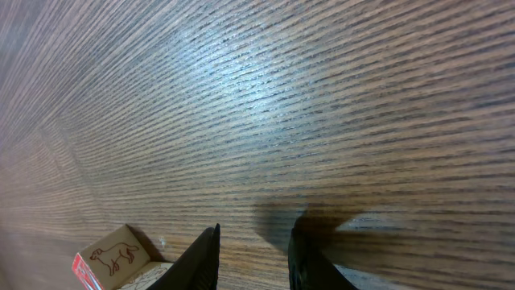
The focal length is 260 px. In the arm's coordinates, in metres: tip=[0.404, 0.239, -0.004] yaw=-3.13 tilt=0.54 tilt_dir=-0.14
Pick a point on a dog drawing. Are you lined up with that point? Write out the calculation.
Dog drawing: pixel (108, 256)
Spot straight below the gripper: (265, 227)
Offset right in the image ≈ -0.094 m
Offset up in the image ≈ -0.047 m
Image right, in the arm's axes = (cos(yaw), sin(yaw)) = (cos(-3.13), sin(-3.13)) = (-1.000, -0.012)
Image up, in the arm's axes = (-sin(yaw), cos(yaw)) = (0.012, -1.000)
Move = offset right × image right + offset up × image up = -0.094 × (-1.000, -0.012) + (-0.047) × (0.012, -1.000) = (0.093, 0.048) m
New position = tip + move = (0.404, 0.239) + (0.093, 0.048) = (0.497, 0.287) m
Distance to move = √(0.093² + 0.048²) = 0.105 m
Lined up (within 0.02 m)? 0.105 ≥ 0.02, so no
